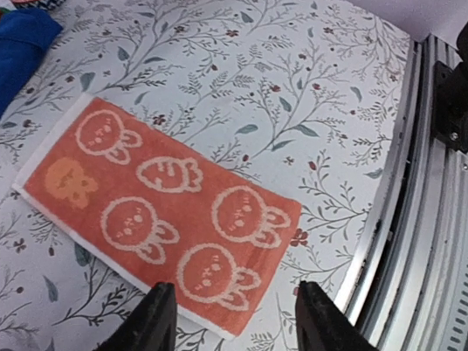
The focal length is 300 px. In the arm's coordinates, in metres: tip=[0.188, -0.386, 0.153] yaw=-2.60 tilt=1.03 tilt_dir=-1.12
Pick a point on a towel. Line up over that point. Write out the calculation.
Towel: pixel (157, 210)
Spot straight below the gripper: (211, 307)
Gap right in the image ≈ -0.049 m
Gap up in the image ≈ 0.078 m
Image right, in the arm's axes = (cos(yaw), sin(yaw)) = (cos(-2.60), sin(-2.60)) = (-0.857, -0.516)
Image up, in the arm's axes = (-sin(yaw), cos(yaw)) = (0.516, -0.857)
Move = gap right × image right + gap up × image up = -0.049 × (-0.857, -0.516) + 0.078 × (0.516, -0.857) = (0.082, -0.042) m
Target = tip + move = (0.188, -0.386) + (0.082, -0.042) = (0.270, -0.428) m
Length of the move = √(0.082² + (-0.042)²) = 0.092 m
Lined up before moving (within 0.02 m)? 0.092 ≥ 0.02, so no
